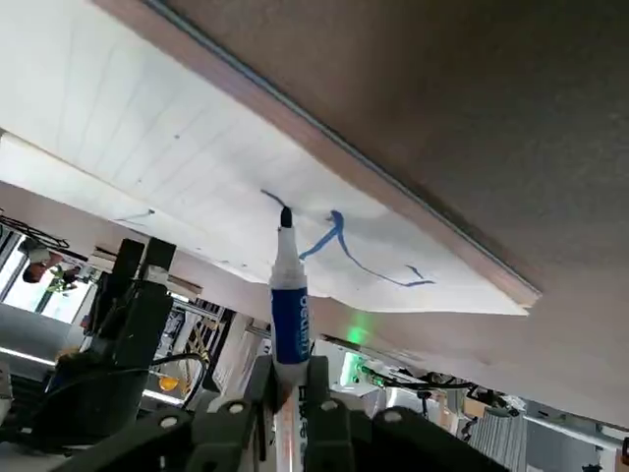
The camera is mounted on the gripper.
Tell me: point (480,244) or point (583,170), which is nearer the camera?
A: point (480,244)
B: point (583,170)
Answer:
B
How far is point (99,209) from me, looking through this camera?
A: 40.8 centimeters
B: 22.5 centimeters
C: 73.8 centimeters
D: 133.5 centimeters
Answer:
B
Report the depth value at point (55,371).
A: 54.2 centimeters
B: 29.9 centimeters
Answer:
B
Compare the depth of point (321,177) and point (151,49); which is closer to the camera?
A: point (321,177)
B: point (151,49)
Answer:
B
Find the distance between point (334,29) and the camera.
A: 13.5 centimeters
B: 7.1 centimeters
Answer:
B
